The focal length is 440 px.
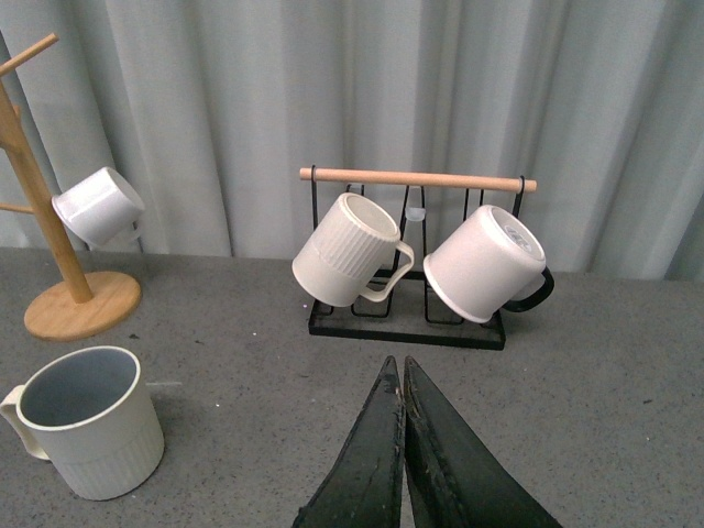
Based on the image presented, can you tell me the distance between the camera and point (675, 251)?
618mm

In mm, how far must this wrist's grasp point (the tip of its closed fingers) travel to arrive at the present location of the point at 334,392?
358

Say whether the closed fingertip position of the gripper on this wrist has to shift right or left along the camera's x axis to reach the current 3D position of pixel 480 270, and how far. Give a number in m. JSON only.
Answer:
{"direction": "right", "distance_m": 0.112}

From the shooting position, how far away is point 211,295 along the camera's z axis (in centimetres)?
58.2

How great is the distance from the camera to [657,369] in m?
0.471

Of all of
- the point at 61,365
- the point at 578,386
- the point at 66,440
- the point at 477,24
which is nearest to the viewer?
the point at 66,440

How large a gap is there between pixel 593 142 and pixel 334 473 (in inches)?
23.51

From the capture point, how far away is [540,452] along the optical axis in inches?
15.12

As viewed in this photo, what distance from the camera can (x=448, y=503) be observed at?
6.2cm

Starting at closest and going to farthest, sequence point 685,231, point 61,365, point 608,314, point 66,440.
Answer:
point 66,440 → point 61,365 → point 608,314 → point 685,231

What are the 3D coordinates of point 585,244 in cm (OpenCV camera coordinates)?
(33.1, -3.5, 61.9)

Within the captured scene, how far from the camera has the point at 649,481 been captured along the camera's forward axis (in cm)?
36.2

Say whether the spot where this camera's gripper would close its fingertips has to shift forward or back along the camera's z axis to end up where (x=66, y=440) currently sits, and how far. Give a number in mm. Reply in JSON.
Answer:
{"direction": "forward", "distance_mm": 194}

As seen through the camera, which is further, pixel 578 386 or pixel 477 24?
pixel 477 24

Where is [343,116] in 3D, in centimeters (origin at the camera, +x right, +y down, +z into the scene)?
(-1.2, -19.7, 56.1)

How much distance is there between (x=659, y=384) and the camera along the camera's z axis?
452mm

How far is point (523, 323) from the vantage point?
53.5cm

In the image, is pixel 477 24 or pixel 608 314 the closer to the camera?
pixel 477 24

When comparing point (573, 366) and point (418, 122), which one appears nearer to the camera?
point (573, 366)

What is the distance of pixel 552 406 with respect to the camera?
428 mm

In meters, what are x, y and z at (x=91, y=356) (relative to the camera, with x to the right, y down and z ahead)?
(-0.212, 0.071, 0.352)

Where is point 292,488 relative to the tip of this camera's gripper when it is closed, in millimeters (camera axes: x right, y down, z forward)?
(-57, 156, 254)

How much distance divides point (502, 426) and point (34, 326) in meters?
0.532

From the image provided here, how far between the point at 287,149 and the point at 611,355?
0.456 metres

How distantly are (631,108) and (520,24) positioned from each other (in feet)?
0.549

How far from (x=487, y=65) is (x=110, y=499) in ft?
1.906

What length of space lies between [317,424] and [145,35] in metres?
0.453
